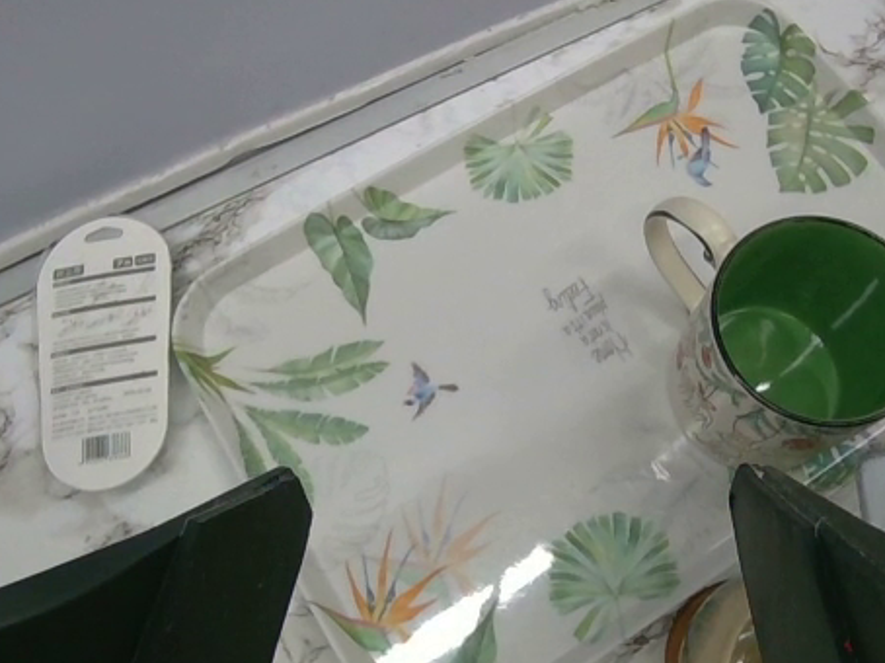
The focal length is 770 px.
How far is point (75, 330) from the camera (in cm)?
43.8
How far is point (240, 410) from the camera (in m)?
0.440
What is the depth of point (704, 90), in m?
0.507
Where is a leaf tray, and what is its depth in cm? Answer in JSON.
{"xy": [509, 340], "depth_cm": 45.1}
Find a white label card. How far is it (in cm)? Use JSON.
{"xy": [100, 350], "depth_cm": 43.4}
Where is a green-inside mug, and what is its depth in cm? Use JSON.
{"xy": [809, 330], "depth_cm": 43.9}
